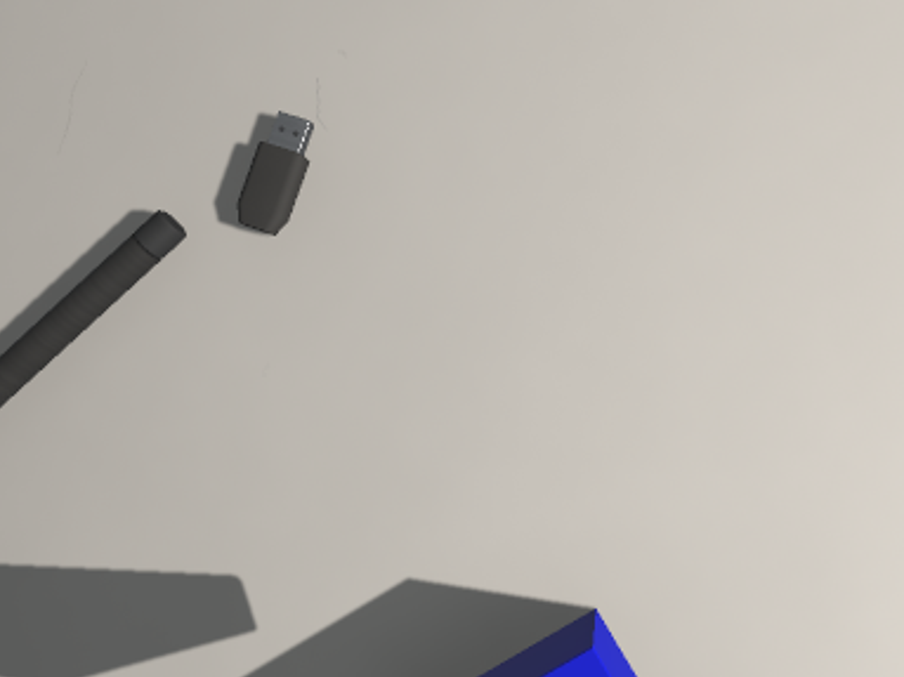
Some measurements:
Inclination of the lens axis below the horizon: 77 deg
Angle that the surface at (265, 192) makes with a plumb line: 90 deg
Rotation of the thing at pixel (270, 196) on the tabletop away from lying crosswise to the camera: 70 deg
